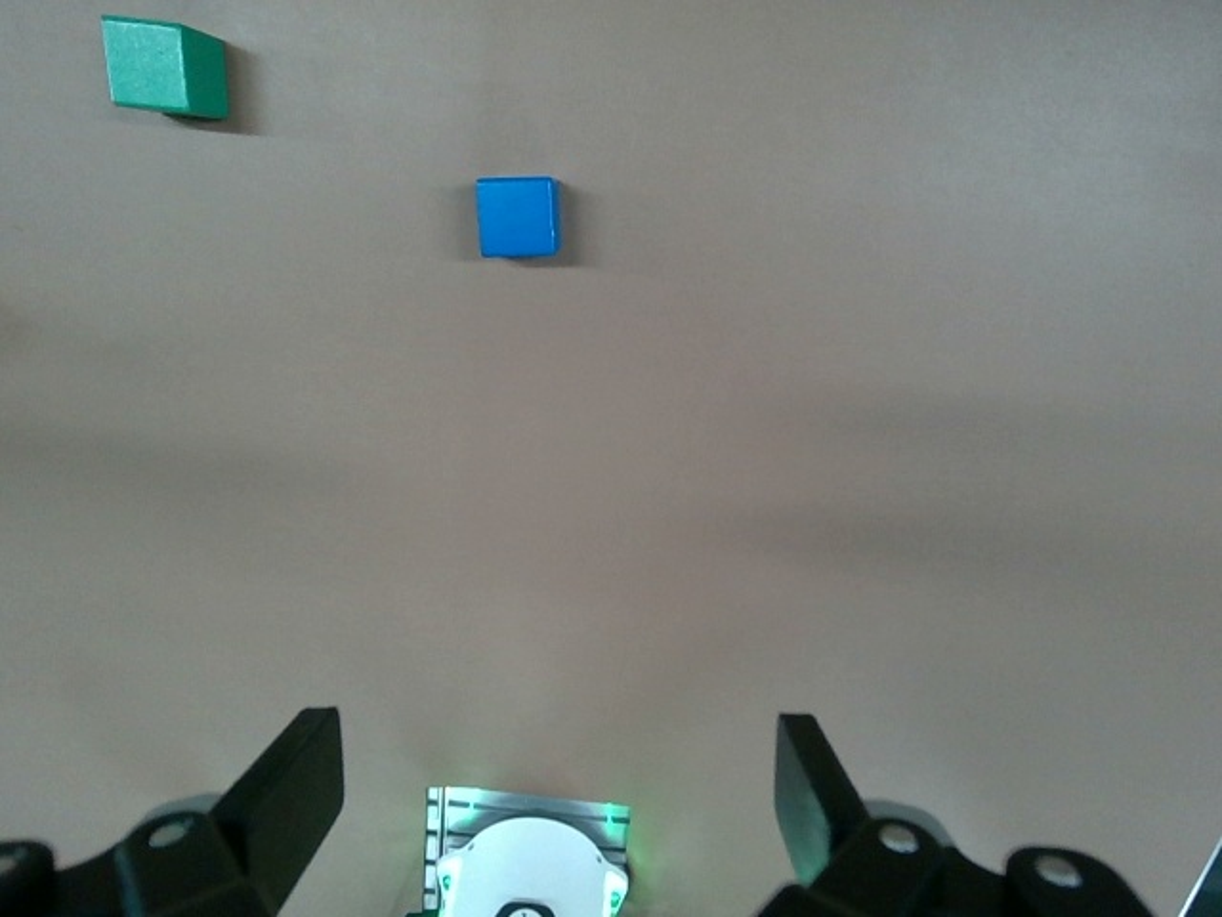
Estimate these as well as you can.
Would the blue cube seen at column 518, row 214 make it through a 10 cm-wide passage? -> yes
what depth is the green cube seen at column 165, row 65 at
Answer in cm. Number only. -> 45.4
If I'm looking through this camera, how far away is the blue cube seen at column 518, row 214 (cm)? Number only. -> 48.5
